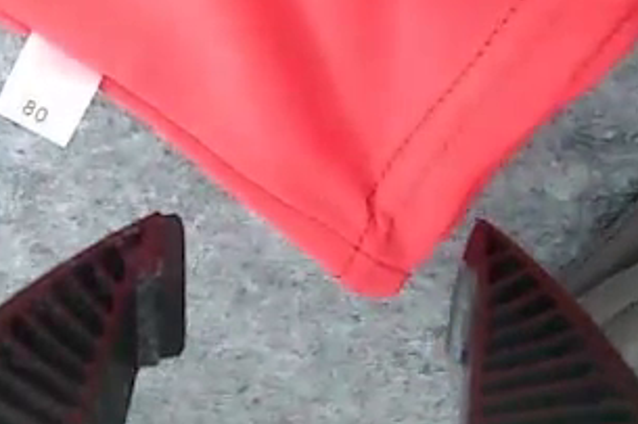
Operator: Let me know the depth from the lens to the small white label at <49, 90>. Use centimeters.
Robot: ~20 centimeters
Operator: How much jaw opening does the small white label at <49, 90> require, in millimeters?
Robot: ~17 millimeters
